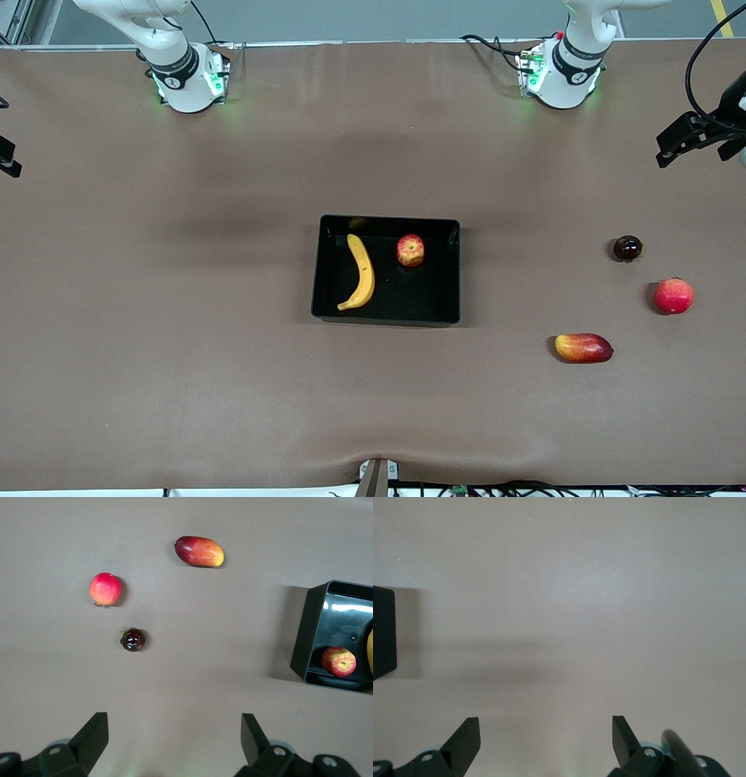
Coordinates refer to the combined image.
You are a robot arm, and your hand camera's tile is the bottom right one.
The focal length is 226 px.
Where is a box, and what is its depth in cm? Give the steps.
Pixel: (383, 631)
Endpoints: (385, 588), (385, 674)
Apparent size = 674 - 588 = 86 px
Actual size: about 22.0 cm
Depth = focal length * actual size / apparent size = 226 * 22.0 / 86 = 57.8 cm
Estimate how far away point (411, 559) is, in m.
0.595
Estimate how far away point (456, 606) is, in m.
0.614
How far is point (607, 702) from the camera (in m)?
0.656
